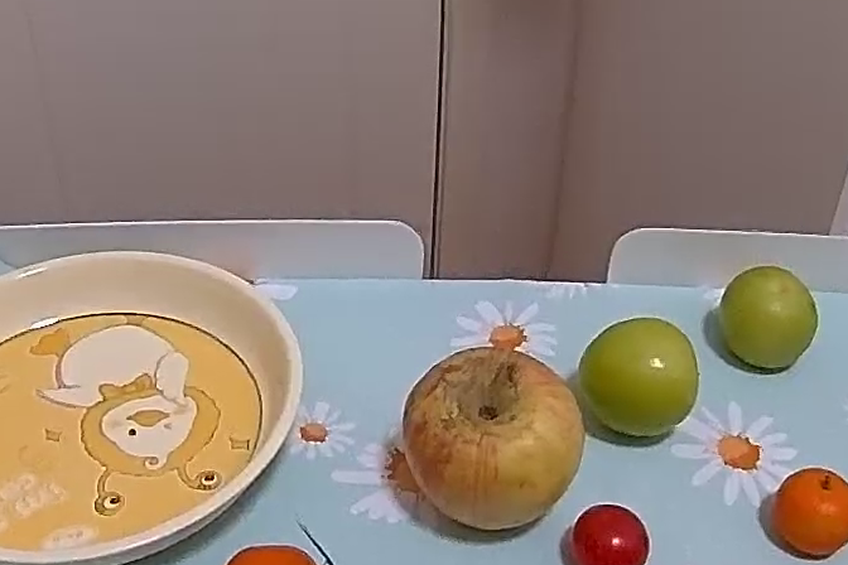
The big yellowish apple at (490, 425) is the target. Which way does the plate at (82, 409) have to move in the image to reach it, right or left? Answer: right
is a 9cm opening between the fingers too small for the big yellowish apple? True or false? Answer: false
